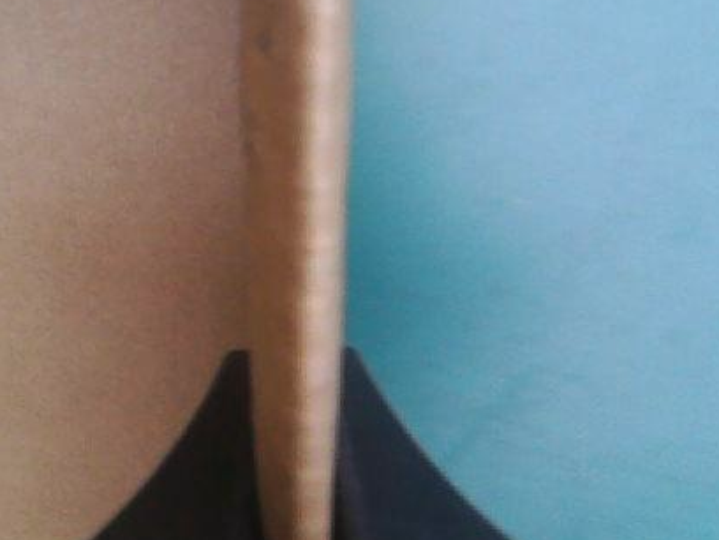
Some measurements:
Input: Can you tell how far the point at (614, 103) is from the camera?
Output: 0.191 meters.
Input: Can you tell how far the point at (561, 350) is from the camera?
Output: 0.202 meters.
Input: Can you tell how far the point at (628, 325) is from the camera?
Output: 0.201 meters.
Input: Can you tell how far the point at (237, 477) is from the camera?
Output: 0.087 meters.
Input: Can you tell how far the point at (490, 83) is from the camera?
Output: 0.189 meters.
Input: Can you tell how far the point at (415, 435) is from the camera?
Output: 0.205 meters.
Input: Find the distance between the point at (587, 253) and the camera.
Output: 0.198 meters.
Input: What's the distance between the point at (490, 83) and the point at (614, 103)?
Output: 0.026 meters.
